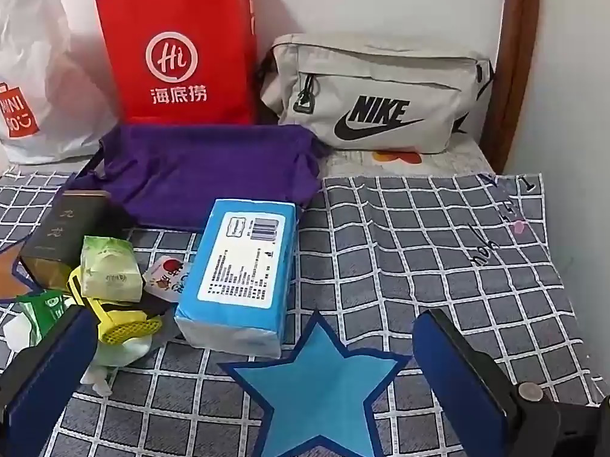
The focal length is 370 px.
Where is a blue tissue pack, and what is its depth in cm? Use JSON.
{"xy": [233, 305], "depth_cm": 30.4}
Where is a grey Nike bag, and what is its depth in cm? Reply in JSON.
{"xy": [356, 90], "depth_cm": 52.4}
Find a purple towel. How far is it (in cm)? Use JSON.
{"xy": [165, 175], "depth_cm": 55.0}
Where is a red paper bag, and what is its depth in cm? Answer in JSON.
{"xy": [179, 41], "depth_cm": 52.0}
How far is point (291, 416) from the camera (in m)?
0.272
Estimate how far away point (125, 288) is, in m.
0.300
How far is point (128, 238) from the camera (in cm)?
45.5
